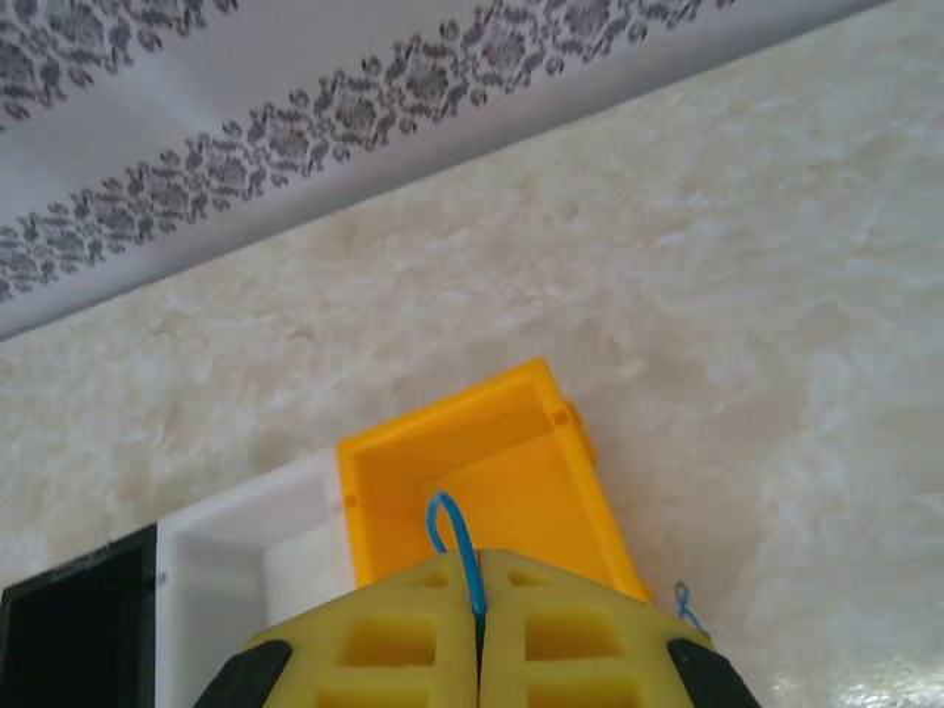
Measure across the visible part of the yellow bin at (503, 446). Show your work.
Real size ≈ 12.2 cm
Edge pixels: (355, 570), (596, 478)
Size in pixels = √((596 − 355)² + (570 − 478)²) = 258 px
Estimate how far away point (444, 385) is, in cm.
39.3
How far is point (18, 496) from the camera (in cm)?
50.4
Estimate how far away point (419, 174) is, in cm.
49.1
